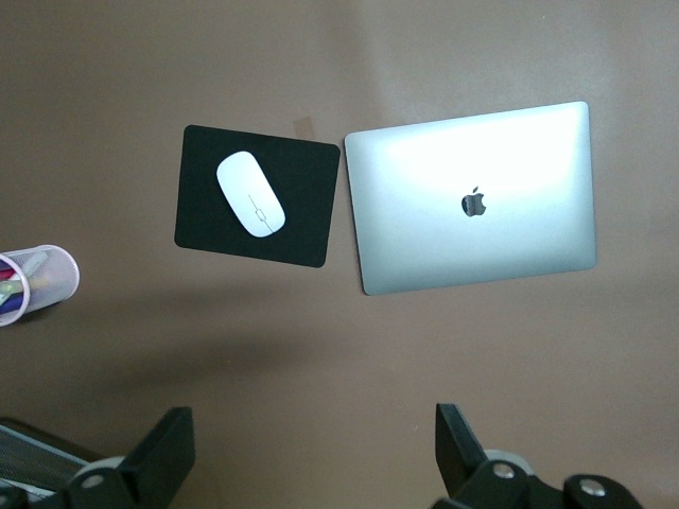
> Let me know the depth of the pink pen cup.
497 mm.
